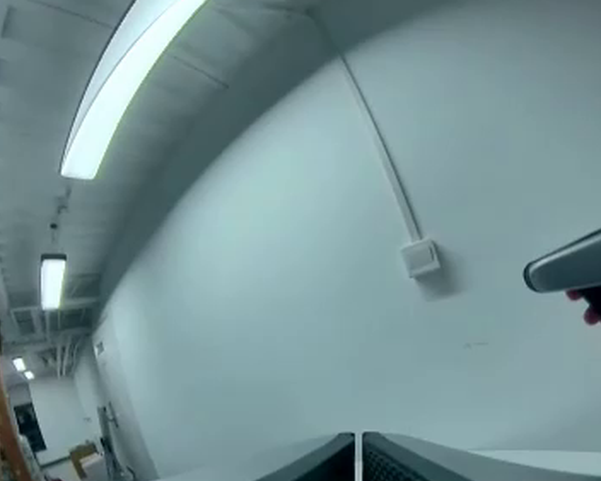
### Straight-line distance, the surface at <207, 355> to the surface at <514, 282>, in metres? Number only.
1.39

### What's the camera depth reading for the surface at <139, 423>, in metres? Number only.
2.14

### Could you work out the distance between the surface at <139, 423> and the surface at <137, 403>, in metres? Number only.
0.31

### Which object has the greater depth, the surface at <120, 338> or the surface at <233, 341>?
surface at <120, 338>

